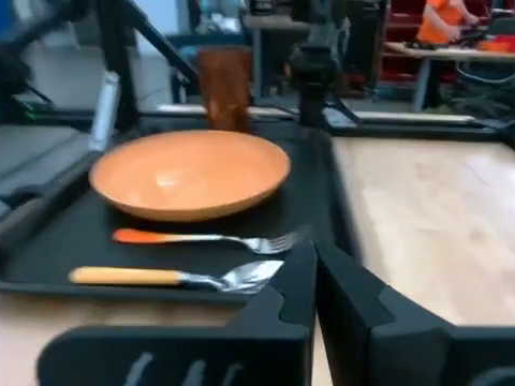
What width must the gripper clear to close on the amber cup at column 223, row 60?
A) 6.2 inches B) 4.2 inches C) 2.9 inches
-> C
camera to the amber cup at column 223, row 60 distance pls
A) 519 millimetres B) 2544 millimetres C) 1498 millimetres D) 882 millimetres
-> A
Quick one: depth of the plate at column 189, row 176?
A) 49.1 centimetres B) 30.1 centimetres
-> A
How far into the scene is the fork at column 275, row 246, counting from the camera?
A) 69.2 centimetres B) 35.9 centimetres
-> B
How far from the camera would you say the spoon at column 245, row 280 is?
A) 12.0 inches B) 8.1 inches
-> A
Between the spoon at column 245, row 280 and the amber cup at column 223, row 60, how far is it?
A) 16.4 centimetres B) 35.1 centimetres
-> B
